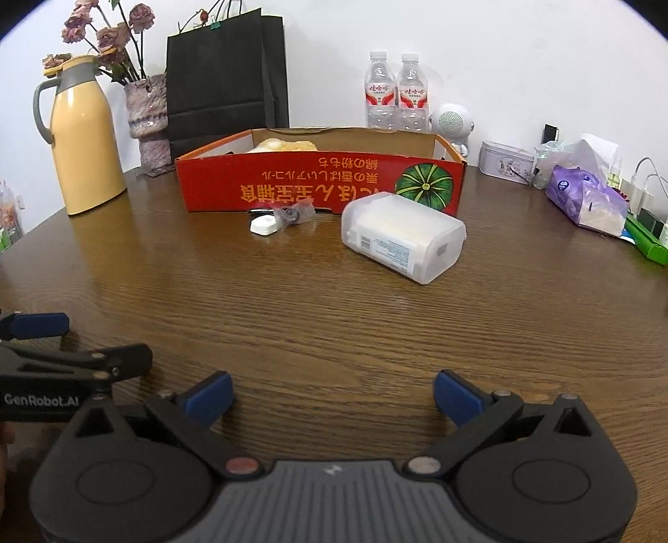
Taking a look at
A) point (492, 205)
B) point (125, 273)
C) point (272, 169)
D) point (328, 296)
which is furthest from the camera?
point (492, 205)

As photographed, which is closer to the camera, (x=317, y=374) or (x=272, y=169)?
(x=317, y=374)

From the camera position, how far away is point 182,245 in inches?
11.13

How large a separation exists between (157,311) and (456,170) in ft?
0.958

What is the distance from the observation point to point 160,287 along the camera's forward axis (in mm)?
227

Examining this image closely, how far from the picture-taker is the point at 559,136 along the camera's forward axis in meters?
0.472

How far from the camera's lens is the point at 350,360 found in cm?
17.1

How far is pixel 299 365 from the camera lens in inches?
6.63

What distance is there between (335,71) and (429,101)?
8.09 inches

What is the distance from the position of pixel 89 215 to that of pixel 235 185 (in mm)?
332

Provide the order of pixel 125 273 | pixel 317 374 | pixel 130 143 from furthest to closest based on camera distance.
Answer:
pixel 130 143, pixel 125 273, pixel 317 374

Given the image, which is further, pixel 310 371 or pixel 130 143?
pixel 130 143

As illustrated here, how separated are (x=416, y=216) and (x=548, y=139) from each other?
532mm

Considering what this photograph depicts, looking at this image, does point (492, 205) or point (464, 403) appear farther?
point (492, 205)

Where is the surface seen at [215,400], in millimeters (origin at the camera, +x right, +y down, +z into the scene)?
(-48, 40, 112)

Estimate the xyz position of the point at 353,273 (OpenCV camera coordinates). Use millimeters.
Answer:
(14, -21, 239)

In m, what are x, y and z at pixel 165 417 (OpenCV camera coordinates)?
(-0.044, 0.030, 0.068)

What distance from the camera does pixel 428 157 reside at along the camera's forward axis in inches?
18.15

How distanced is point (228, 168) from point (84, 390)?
28.9 centimetres

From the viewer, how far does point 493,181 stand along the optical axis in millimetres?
480

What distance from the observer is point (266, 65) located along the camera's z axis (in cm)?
45.0

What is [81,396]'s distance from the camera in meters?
0.081

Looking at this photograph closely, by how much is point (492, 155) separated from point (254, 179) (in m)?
0.451
